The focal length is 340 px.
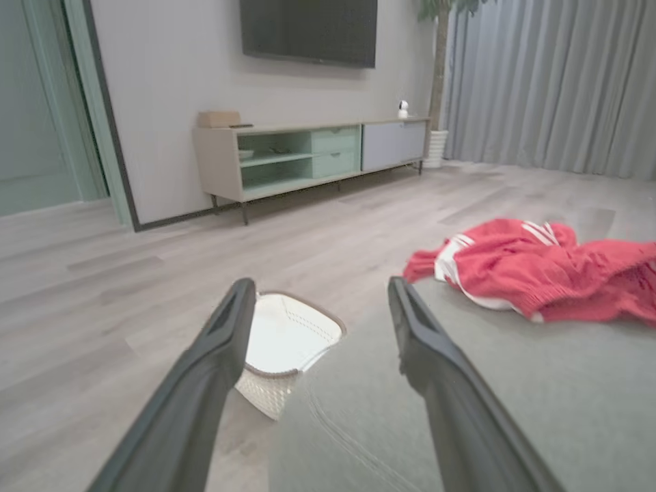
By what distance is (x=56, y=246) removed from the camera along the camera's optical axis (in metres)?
1.62

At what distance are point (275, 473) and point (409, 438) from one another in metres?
0.16

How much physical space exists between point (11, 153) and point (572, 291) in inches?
116.04

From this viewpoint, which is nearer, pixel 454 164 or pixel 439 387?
pixel 439 387

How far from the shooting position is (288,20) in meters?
2.02

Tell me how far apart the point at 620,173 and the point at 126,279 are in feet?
12.84

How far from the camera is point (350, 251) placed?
4.962 ft

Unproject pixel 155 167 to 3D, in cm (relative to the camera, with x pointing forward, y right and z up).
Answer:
(178.1, -92.4, 42.0)

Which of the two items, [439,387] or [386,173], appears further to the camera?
[386,173]

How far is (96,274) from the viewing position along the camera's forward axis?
52.15 inches

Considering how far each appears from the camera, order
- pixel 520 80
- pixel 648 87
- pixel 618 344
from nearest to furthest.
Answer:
pixel 618 344 < pixel 648 87 < pixel 520 80

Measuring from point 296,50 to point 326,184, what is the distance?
1.00 meters

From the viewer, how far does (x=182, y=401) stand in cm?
6.2

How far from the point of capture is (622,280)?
0.37 m

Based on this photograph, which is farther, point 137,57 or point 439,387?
point 137,57

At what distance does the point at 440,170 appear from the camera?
3.38 m

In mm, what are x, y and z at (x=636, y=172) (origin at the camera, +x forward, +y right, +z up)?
(2920, 2717, 650)

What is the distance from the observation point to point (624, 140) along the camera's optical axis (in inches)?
115.01

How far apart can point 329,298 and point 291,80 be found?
5.607ft

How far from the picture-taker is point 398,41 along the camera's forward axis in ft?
9.53

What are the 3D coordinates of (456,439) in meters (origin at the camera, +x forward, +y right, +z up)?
(0.061, 0.024, -0.036)

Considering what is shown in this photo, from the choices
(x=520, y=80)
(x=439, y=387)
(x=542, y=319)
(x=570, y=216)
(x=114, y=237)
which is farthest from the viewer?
(x=520, y=80)

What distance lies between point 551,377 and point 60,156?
295.5 centimetres
